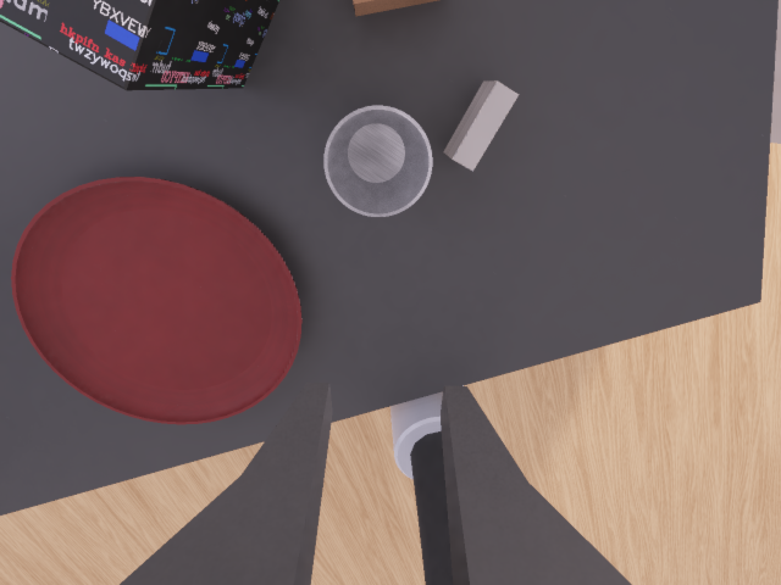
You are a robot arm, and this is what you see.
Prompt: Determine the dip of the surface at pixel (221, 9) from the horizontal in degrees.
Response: Approximately 90 degrees.

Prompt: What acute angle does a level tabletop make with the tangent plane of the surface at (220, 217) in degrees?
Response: Approximately 21 degrees.

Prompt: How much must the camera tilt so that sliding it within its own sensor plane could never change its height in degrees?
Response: Approximately 25 degrees.

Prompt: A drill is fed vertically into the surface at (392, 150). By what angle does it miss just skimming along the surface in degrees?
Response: Approximately 90 degrees.

